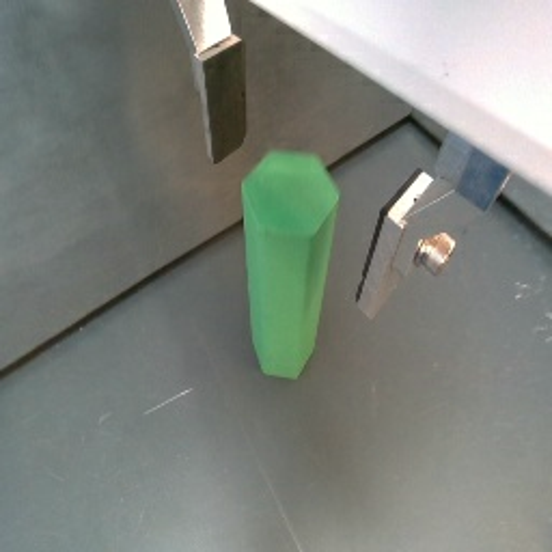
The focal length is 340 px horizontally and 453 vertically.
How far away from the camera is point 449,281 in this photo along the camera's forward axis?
24.5cm

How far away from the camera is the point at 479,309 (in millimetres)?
234

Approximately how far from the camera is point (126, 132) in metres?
0.221

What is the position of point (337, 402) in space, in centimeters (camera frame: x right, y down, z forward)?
(4.1, 5.6, 20.4)

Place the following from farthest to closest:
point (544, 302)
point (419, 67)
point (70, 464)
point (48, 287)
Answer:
1. point (544, 302)
2. point (48, 287)
3. point (70, 464)
4. point (419, 67)

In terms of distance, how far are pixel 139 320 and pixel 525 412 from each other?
0.812 feet

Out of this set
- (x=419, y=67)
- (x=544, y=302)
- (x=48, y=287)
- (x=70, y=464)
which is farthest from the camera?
(x=544, y=302)

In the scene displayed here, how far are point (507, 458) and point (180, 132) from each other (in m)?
0.254

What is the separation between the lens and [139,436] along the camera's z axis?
0.195 metres

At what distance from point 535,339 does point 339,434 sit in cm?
14.5

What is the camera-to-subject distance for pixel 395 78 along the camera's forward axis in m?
0.074

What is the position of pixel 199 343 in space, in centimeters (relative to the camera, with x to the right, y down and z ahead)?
(-4.6, 3.2, 22.2)

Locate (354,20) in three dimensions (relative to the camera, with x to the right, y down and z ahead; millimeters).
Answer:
(19, -44, 76)

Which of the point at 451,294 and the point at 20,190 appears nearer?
the point at 20,190

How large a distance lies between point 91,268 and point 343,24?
200 mm

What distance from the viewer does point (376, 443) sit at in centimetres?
19.3

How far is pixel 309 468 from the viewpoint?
187 mm

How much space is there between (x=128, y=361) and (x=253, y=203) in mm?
131

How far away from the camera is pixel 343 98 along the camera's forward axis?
11.32 inches

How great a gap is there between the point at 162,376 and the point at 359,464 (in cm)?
12.4

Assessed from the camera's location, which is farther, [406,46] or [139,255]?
[139,255]

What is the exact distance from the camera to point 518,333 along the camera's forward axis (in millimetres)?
226

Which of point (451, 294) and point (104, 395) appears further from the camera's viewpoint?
point (451, 294)
